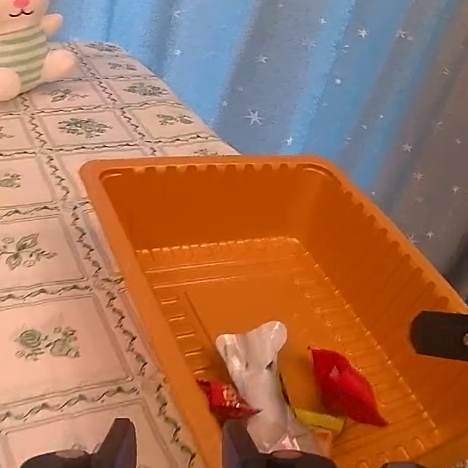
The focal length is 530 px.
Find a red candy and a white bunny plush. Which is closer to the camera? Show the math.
Red candy: pixel (346, 393), depth ≈ 30.0 cm
White bunny plush: pixel (1, 0), depth ≈ 45.5 cm
Compare the depths: 30.0 < 45.5
Answer: red candy
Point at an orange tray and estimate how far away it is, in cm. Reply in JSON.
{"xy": [224, 246], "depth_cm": 41.9}
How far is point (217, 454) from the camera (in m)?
0.21
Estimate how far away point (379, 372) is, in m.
0.35
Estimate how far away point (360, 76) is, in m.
0.91
